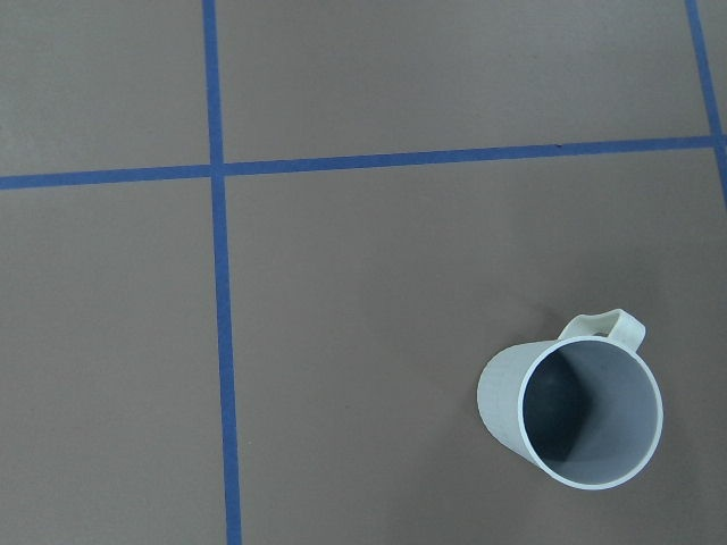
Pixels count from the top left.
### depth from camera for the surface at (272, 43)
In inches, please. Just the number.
16.3

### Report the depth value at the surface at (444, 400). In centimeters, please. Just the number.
38.1

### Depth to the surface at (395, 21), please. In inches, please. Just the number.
16.6

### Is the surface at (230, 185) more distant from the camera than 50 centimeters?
No.

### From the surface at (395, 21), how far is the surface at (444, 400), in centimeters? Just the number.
29.9

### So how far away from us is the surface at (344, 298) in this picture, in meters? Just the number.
0.388

